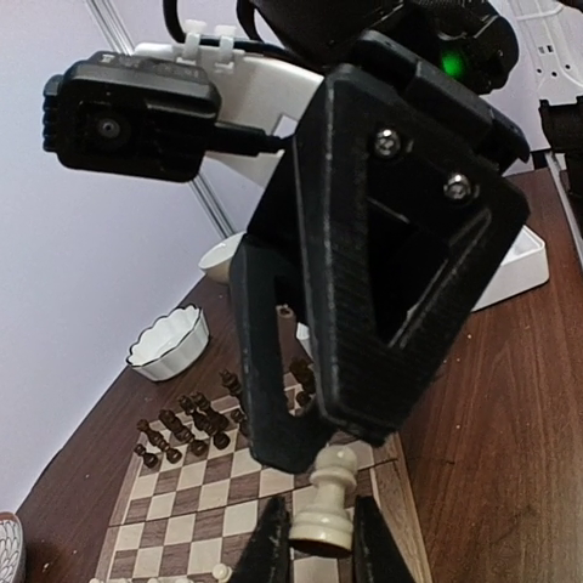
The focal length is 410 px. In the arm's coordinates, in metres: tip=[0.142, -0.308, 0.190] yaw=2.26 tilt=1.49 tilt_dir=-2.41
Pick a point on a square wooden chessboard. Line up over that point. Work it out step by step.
Square wooden chessboard: at (186, 515)
Where the gripper would land: (322, 515)
Offset right in the image ≈ -0.193 m
Offset up in the image ≈ 0.119 m
Image right, in the arm's axes = (cos(yaw), sin(yaw)) = (cos(2.26), sin(2.26)) = (-0.636, 0.772)
Image up, in the arm's axes = (-sin(yaw), cos(yaw)) = (-0.772, -0.636)
Move = offset right × image right + offset up × image up = -0.193 × (-0.636, 0.772) + 0.119 × (-0.772, -0.636) = (0.031, -0.225) m
New position = tip + move = (0.142, -0.308) + (0.031, -0.225) = (0.173, -0.533) m
Length of the move = √(0.031² + (-0.225)²) = 0.227 m
Lined up already (within 0.02 m)? 0.227 ≥ 0.02, so no
